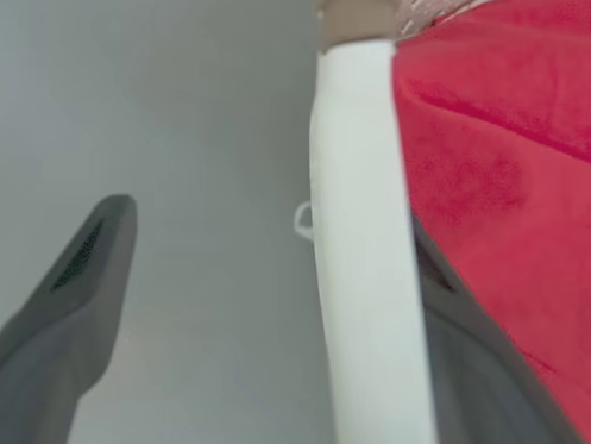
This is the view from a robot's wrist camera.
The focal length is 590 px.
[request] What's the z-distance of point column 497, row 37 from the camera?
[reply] 0.135 meters
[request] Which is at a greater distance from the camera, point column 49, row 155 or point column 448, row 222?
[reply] Point column 49, row 155
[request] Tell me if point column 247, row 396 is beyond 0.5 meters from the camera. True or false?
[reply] False
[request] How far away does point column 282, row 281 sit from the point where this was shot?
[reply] 0.213 meters
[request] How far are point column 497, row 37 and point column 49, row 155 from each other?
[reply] 0.147 meters
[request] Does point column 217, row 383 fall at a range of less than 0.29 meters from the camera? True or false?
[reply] True
